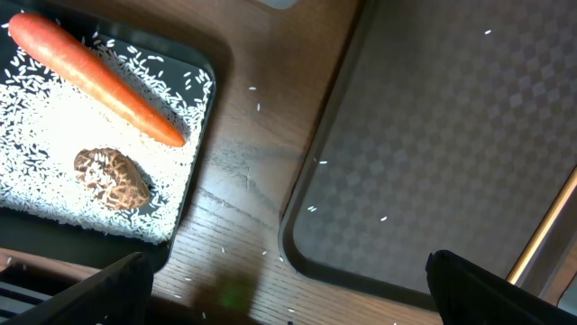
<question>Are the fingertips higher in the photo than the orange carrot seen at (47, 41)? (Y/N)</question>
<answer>N</answer>
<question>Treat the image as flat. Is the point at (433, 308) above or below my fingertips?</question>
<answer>below</answer>
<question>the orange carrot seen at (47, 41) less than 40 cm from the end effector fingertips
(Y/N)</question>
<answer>Y</answer>
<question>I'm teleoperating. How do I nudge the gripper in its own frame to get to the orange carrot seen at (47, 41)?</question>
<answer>17.3 cm to the left, 5.9 cm up, 15.2 cm forward</answer>
